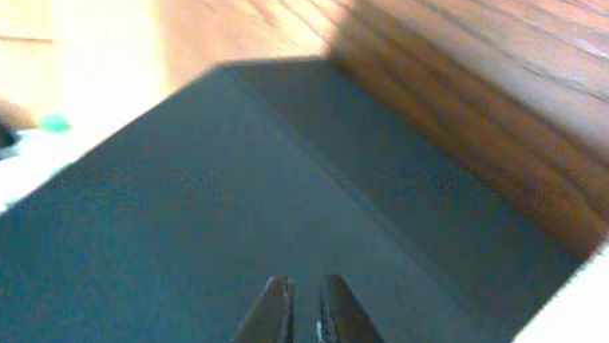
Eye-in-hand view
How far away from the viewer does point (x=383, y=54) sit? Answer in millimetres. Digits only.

263

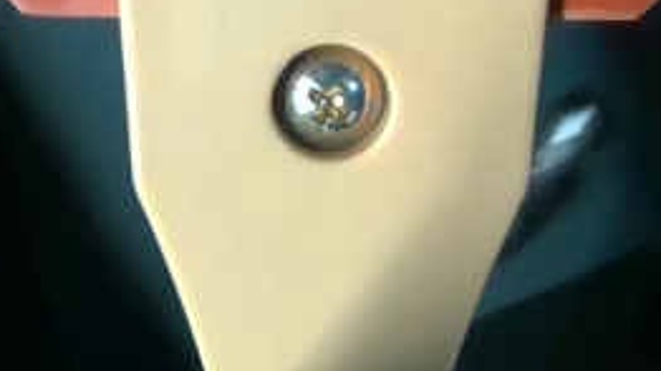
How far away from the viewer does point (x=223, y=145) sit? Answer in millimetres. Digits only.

64

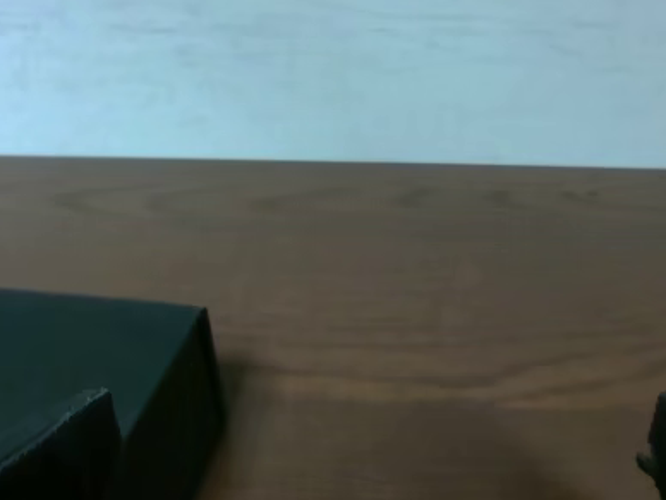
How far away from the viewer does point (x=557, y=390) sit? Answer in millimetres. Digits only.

324

